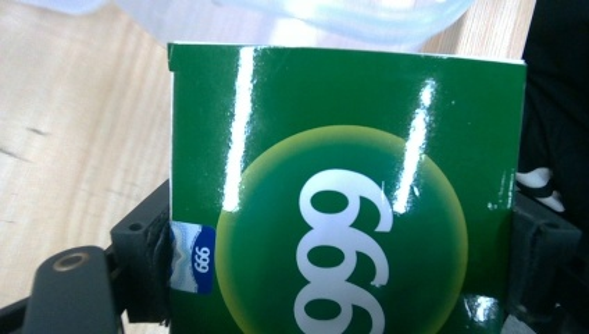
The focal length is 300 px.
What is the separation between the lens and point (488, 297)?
7.0cm

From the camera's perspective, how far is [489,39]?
19.6 cm

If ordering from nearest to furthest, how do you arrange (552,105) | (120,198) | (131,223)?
(131,223)
(120,198)
(552,105)

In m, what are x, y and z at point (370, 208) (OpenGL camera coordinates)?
(0.017, -0.009, -0.069)

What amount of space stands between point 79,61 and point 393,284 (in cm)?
24.7

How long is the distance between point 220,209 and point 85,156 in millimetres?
185

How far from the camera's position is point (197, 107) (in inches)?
2.75

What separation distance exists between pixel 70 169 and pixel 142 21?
0.374ft

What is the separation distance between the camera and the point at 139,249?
0.214 ft

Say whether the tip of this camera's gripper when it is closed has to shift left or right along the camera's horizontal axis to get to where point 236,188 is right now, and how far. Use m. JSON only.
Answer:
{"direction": "left", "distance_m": 0.023}

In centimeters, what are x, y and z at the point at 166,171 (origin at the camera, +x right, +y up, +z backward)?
(-8.6, -0.3, -20.1)

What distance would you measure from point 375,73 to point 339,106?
0.42 inches

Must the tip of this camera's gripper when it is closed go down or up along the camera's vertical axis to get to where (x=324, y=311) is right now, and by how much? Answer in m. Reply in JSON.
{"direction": "down", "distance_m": 0.027}

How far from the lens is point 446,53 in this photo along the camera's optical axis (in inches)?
7.76

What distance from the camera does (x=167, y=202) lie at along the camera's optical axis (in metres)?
0.077

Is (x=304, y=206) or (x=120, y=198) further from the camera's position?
(x=120, y=198)

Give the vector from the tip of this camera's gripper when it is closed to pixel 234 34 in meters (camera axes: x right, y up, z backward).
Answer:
(-0.051, 0.099, -0.093)

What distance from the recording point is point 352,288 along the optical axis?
0.070 m

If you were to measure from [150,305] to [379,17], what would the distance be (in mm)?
208

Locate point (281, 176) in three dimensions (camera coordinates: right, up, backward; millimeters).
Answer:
(-3, -2, -70)

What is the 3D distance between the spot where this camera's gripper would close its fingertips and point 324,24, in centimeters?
13.8

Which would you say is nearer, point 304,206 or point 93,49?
point 304,206

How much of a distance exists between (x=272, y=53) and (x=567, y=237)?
73 millimetres

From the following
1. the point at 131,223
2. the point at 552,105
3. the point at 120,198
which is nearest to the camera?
the point at 131,223

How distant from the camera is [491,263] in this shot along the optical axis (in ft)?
0.228

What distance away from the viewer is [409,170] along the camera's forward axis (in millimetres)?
68

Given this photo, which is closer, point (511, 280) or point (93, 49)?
point (511, 280)
